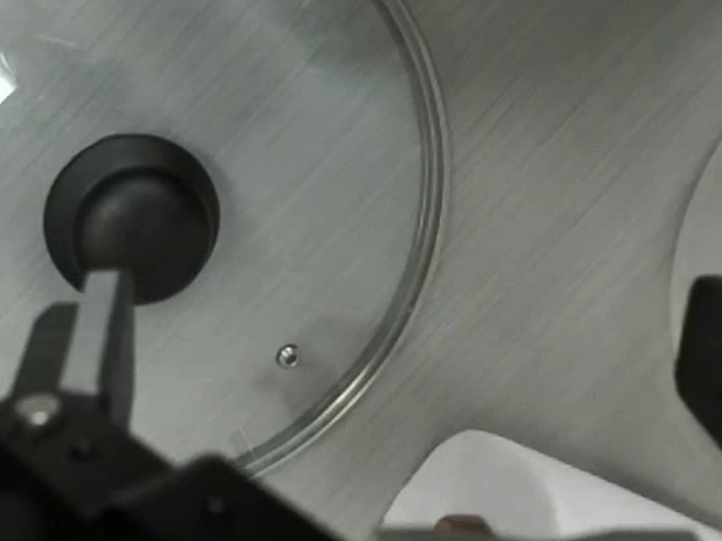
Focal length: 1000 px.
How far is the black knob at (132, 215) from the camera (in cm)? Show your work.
Physical span: about 6.1 cm
Edge pixels: (49, 193), (215, 238)
Apparent span = sqrt((215 - 49)^2 + (238 - 193)^2) = 172 px
Distance from the camera = focal length * physical span / apparent span = 1000 * 6.1 / 172 = 35.5 cm
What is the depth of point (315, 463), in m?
0.411
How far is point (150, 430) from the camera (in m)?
0.393
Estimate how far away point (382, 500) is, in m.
0.421
